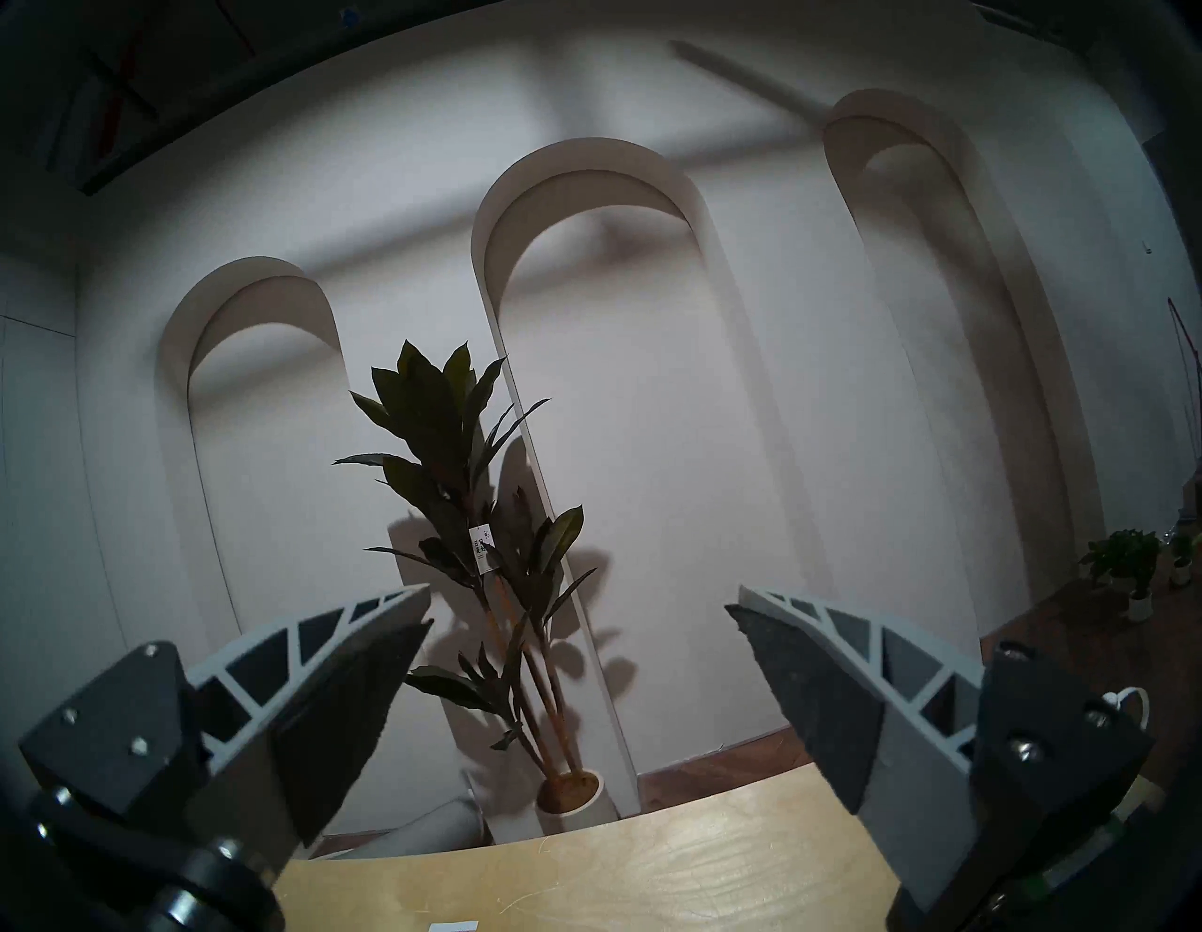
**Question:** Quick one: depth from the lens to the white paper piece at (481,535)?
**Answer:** Looks like 123.2 cm.

